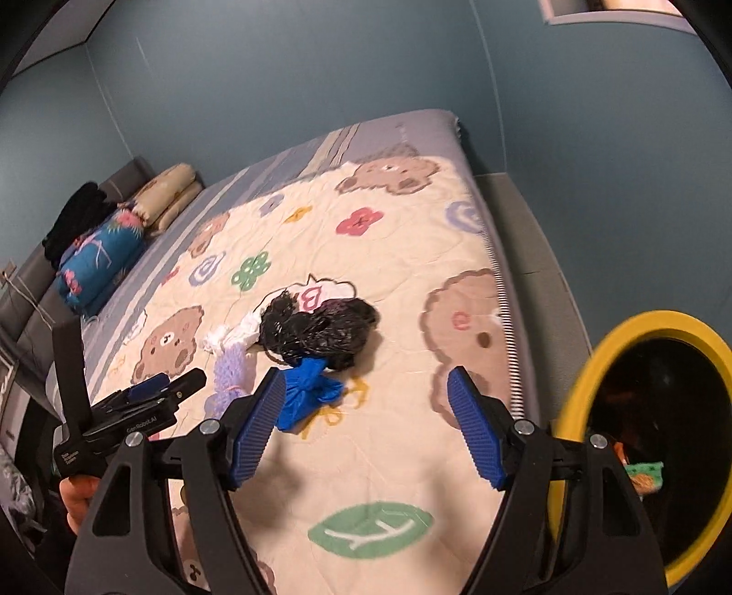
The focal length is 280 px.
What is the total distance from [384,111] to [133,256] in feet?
5.412

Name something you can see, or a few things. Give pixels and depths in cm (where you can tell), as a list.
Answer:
- yellow-rimmed dark bin (654, 439)
- black bag (320, 331): 27.9 cm

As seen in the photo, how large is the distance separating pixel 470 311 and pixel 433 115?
1.211m

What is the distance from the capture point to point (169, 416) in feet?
0.491

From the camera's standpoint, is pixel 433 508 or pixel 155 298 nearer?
pixel 433 508

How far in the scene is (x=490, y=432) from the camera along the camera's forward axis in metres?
0.077

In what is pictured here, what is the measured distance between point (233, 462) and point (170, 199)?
1984 mm

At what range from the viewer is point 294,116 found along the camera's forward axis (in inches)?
54.80

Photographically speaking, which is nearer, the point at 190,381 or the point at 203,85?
the point at 190,381

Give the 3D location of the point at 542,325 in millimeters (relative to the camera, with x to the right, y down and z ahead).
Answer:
(554, 91, 767)

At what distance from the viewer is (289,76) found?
1.194 m

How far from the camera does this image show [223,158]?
5.339 ft

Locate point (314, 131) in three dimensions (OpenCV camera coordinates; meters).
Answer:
(-0.318, -0.993, 1.460)

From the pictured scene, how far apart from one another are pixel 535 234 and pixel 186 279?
1271mm

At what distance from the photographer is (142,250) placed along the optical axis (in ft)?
4.119

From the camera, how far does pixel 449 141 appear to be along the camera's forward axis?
0.803 m

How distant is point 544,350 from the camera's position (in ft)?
2.340

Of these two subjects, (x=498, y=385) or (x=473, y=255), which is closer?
(x=498, y=385)
